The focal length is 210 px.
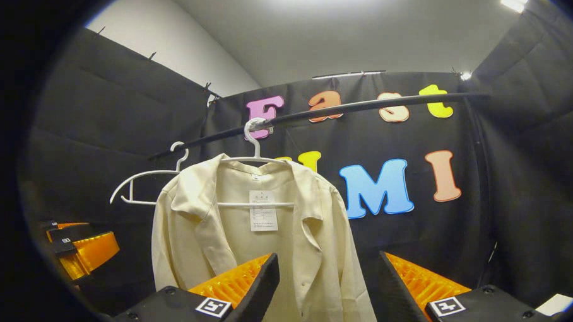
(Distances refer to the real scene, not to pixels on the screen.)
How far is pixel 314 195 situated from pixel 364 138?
2.317 ft

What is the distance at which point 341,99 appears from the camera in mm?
1076

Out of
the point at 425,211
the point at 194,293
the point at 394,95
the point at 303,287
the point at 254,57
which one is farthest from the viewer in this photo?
the point at 254,57

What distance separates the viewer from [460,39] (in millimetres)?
1204

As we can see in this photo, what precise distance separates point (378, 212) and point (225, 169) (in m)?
0.74

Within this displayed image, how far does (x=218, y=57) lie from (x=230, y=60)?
0.22 m

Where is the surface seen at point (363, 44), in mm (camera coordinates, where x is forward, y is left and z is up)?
(1814, -774, 1529)

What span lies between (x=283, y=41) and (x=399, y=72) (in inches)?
57.14

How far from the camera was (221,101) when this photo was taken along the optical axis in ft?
4.58

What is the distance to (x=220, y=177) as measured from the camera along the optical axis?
1.170 feet

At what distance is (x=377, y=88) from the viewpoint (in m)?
1.02

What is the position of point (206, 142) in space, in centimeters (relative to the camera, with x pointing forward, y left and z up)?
(46.2, 19.7, 5.1)

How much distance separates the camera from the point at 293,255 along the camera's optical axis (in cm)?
34.4

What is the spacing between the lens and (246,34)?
1.76 m

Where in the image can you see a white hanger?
(257, 158)

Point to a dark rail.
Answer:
(365, 106)

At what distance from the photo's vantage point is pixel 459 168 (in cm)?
69.4

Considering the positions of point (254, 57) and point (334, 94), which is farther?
point (254, 57)

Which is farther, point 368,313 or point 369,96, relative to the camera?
point 369,96
